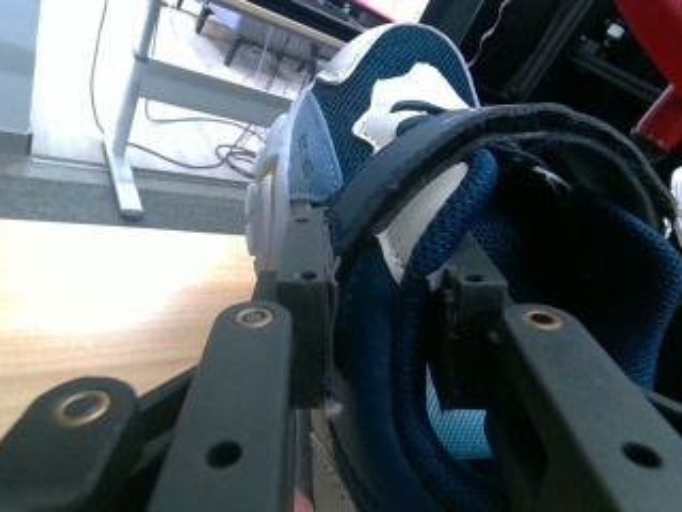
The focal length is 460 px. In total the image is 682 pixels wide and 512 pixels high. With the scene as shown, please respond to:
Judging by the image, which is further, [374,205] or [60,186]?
[60,186]

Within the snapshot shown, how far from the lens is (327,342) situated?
8.6 cm

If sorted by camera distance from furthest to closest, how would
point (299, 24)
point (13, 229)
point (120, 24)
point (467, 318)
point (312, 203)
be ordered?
point (120, 24)
point (299, 24)
point (13, 229)
point (312, 203)
point (467, 318)

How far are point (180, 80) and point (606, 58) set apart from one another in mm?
1369

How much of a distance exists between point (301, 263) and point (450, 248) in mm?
30

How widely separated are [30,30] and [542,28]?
1.468 metres

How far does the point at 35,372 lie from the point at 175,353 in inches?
3.65

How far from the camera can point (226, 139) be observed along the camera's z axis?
2228mm

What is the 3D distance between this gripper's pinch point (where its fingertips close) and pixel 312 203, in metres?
0.027

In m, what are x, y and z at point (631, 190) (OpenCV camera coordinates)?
(0.065, -0.015, 0.103)

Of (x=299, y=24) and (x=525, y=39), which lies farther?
(x=525, y=39)

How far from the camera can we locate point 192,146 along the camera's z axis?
2.021 meters

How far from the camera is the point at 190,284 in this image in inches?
16.71

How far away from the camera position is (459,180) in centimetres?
9.7

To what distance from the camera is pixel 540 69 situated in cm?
140.2

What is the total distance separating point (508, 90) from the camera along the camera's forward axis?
4.816 ft

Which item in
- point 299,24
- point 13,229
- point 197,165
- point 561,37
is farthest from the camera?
point 197,165

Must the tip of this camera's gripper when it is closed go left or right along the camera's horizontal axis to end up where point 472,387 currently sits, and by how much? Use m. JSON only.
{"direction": "right", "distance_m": 0.019}

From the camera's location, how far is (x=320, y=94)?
0.168m

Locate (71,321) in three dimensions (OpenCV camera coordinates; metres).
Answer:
(-0.197, 0.048, 0.337)

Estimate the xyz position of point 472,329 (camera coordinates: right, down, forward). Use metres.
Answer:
(0.023, 0.013, 0.082)

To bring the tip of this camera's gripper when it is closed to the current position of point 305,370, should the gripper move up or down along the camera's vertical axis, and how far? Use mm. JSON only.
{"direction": "down", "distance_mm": 25}

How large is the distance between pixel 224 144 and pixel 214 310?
6.310 feet

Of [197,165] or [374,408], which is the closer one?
[374,408]

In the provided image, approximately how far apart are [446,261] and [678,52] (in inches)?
5.77

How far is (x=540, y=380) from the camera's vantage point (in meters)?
0.062

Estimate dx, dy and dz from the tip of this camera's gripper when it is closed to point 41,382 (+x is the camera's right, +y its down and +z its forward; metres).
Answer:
(-0.195, 0.085, 0.185)
